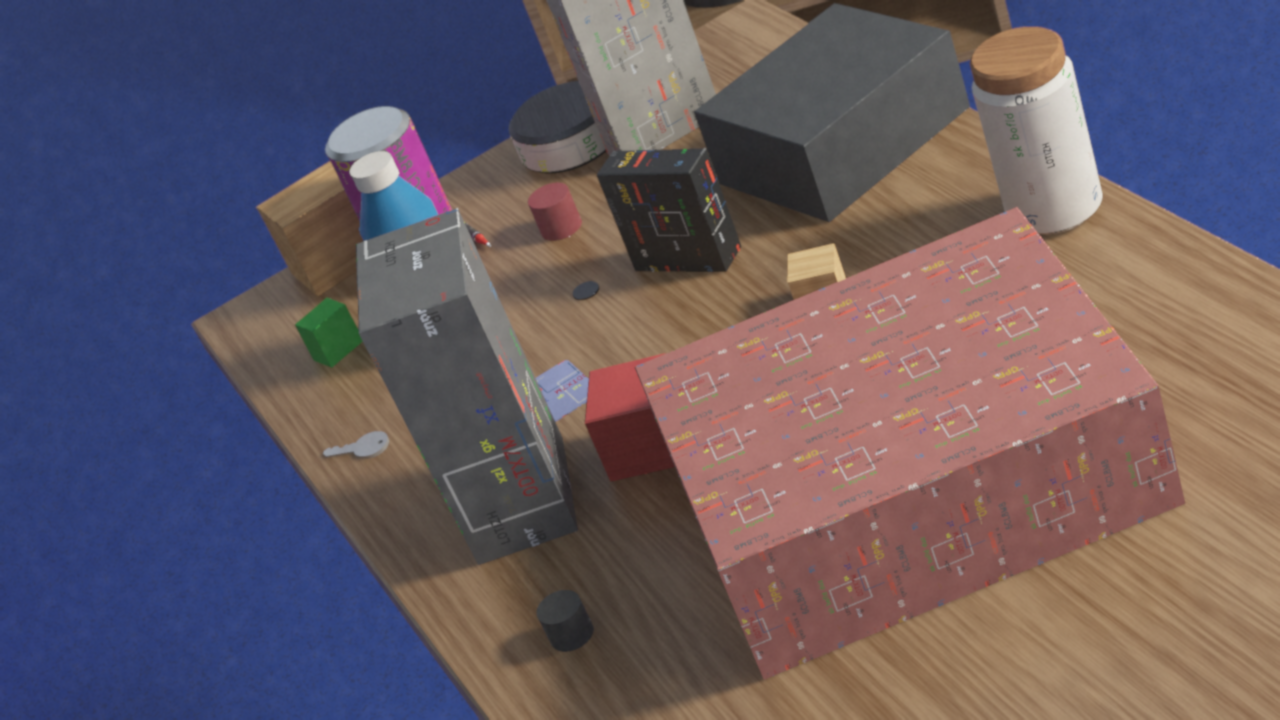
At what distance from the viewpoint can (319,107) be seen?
386.1 centimetres

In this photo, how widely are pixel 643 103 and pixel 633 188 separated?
0.170 m

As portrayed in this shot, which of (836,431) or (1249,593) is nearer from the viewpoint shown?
(1249,593)

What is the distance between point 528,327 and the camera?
146.1 cm

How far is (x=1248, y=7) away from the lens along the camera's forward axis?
3.102 m

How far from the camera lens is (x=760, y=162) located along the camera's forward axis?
4.790 feet

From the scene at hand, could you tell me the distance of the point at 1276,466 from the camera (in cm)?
112.0

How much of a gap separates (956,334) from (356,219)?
0.587 m

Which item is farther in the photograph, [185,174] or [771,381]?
[185,174]

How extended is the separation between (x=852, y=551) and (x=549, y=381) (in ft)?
1.216

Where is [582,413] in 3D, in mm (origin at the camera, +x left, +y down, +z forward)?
(38, 35, 1361)

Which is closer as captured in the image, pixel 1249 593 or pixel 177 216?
pixel 1249 593

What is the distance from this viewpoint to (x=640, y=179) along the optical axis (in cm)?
140.8

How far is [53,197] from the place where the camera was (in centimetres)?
393.1

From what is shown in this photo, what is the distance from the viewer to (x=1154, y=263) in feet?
4.231

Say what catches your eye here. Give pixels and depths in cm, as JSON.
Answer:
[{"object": "cylinder", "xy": [554, 211], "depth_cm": 152.3}, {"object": "key", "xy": [362, 446], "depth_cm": 140.8}]

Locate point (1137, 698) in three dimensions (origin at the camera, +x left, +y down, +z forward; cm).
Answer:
(-24.8, 16.9, 102.8)

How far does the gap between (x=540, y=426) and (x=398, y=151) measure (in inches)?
12.54
